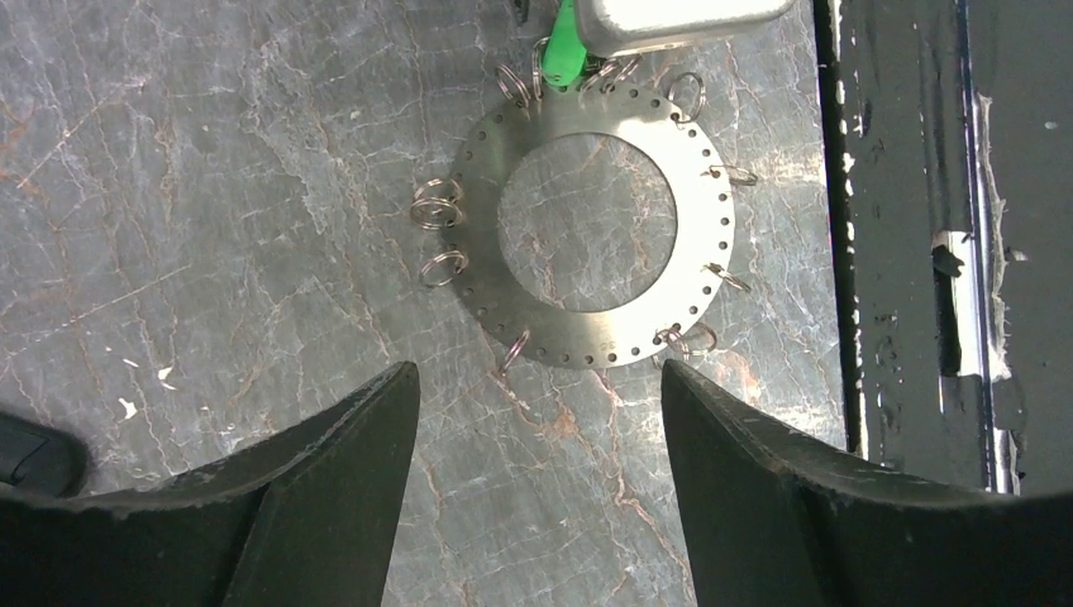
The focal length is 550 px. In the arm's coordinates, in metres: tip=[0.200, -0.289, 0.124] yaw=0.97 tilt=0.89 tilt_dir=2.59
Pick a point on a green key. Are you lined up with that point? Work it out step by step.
Green key: pixel (564, 56)
Where the gripper would land if lowered vertically: (553, 346)
Gap right in the picture ≈ 0.006 m
Gap up in the picture ≈ 0.134 m
Picture right, in the arm's axes = (cos(yaw), sin(yaw)) = (cos(0.97), sin(0.97)) = (0.565, 0.825)
Picture up, in the arm's axes = (-sin(yaw), cos(yaw)) = (-0.825, 0.565)
Move = gap right · picture right + gap up · picture up = 0.006 · (0.565, 0.825) + 0.134 · (-0.825, 0.565) = (-0.107, 0.081) m
Target = tip + move = (0.200, -0.289) + (-0.107, 0.081) = (0.093, -0.208) m
Distance to move = √((-0.107)² + 0.081²) = 0.134 m
Lined up (within 0.02 m)? 0.134 ≥ 0.02, so no
